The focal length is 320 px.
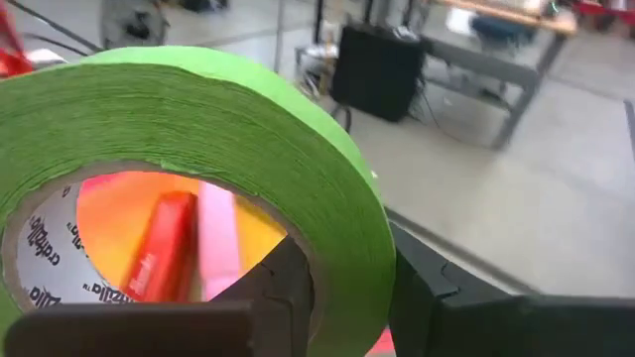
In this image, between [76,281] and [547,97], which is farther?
[547,97]

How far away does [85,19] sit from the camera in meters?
3.047

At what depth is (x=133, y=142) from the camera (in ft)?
0.214

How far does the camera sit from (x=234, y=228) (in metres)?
0.286

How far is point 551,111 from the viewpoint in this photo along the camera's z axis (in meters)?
2.992

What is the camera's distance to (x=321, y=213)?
0.074 meters

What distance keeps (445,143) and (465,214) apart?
731 millimetres

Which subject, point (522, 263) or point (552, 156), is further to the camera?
point (552, 156)

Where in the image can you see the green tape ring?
(347,228)

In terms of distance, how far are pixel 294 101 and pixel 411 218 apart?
1710mm

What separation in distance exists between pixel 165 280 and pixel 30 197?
202mm

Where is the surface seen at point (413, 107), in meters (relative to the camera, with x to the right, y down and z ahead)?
(0.810, -0.600, 2.642)

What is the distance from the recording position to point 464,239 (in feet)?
5.351

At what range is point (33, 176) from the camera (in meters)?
0.068

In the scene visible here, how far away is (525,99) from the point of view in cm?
218.5

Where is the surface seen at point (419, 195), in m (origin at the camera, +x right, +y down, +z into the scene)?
(0.598, 0.089, 1.841)

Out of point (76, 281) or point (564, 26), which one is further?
point (564, 26)

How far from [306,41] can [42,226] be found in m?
3.687
